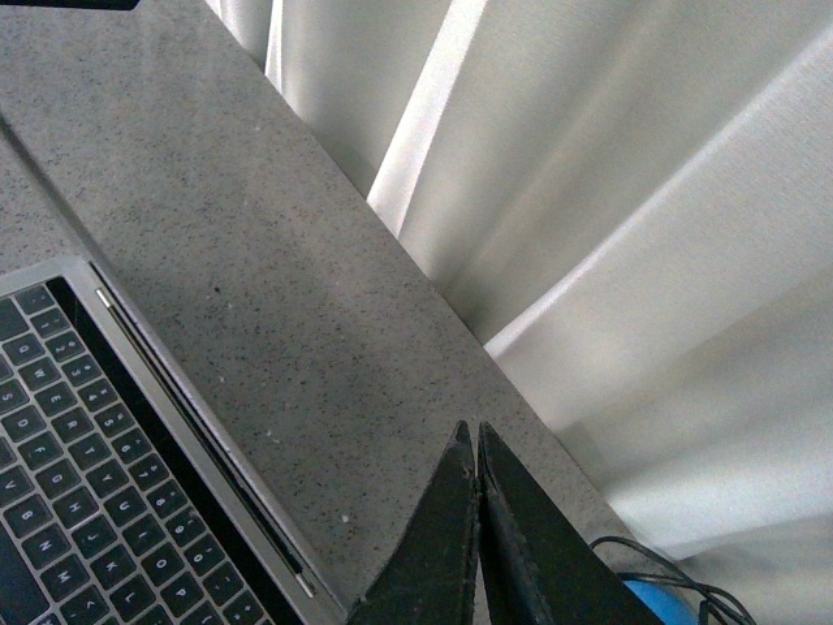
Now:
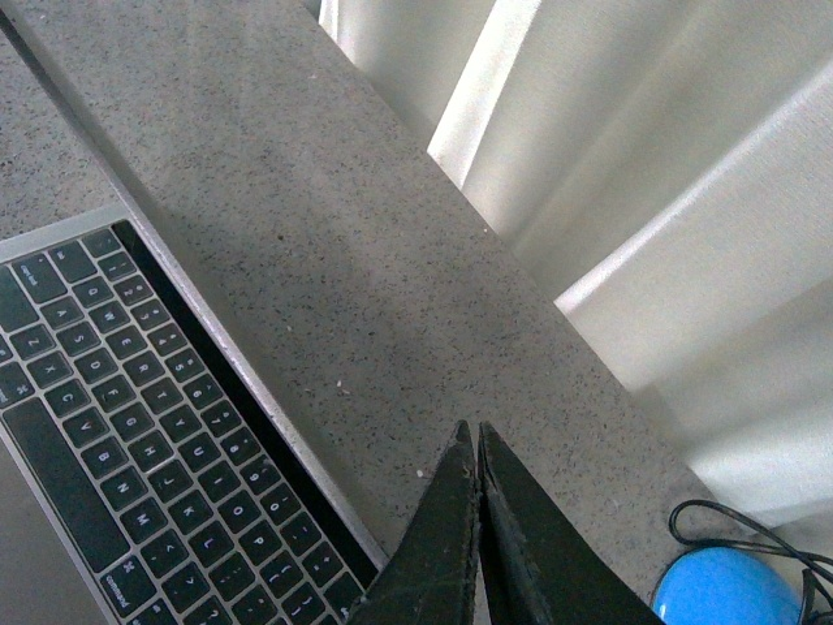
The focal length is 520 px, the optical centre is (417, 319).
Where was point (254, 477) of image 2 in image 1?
[179, 529]
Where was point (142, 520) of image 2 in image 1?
[63, 577]
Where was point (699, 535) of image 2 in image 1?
[613, 570]
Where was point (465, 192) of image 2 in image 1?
[401, 240]
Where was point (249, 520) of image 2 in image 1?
[172, 572]
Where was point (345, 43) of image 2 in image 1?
[289, 95]
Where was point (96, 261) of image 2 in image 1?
[29, 317]
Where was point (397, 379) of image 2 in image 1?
[326, 427]
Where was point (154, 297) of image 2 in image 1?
[86, 353]
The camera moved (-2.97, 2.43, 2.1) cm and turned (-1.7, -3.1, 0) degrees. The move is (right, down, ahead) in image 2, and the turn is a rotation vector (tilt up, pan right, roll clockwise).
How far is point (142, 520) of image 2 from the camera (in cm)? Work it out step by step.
In image 1: (63, 577)
Lens distortion: small
Corrected for the turn = (63, 577) rotated by (1.7, 3.1, 0) degrees = (107, 550)
Disparity in x = 107 - 142 = -35 px
Pixels from centre = 107 - 417 = -310 px
Depth = (focal length * move right - pixels from centre * move ahead) / disparity = (520 * (-2.97) - (-310) * 2.1) / (-35) = (-1544.4 - (-651)) / (-35) = -893.4 / (-35) = 25.5 cm
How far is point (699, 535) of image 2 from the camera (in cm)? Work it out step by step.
In image 1: (613, 570)
Lens distortion: small
Corrected for the turn = (613, 570) rotated by (1.7, 3.1, 0) degrees = (643, 557)
Disparity in x = 643 - 699 = -56 px
Pixels from centre = 643 - 417 = 226 px
Depth = (focal length * move right - pixels from centre * move ahead) / disparity = (520 * (-2.97) - 226 * 2.1) / (-56) = (-1544.4 - 474.6) / (-56) = -2019 / (-56) = 36.1 cm
